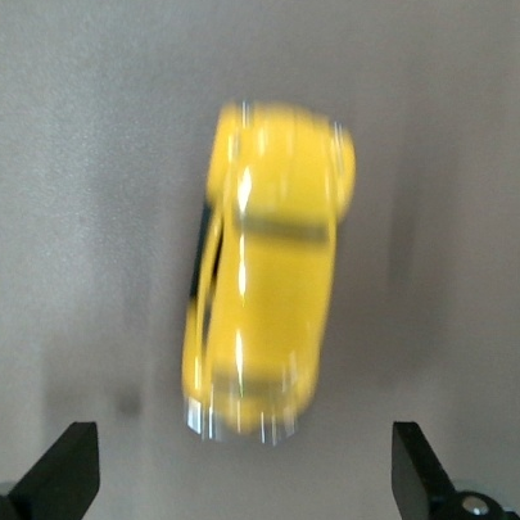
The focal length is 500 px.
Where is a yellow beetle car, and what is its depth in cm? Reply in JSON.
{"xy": [283, 163], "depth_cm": 14.1}
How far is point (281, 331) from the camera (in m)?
0.144
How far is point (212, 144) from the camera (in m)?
0.173
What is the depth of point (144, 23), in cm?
16.6
